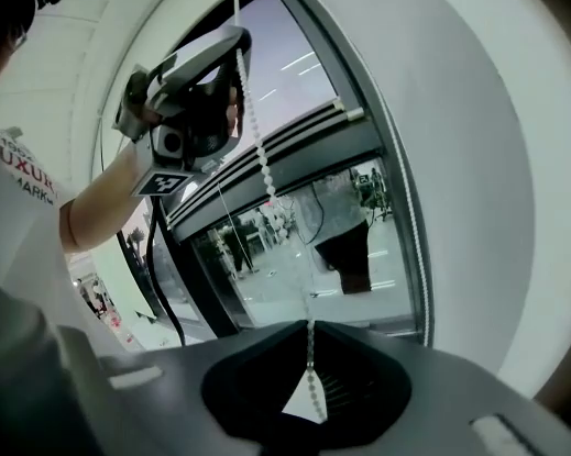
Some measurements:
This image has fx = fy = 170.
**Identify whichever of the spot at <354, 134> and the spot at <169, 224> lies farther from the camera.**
the spot at <169, 224>

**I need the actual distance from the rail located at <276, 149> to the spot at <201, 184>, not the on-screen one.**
approximately 11.7in

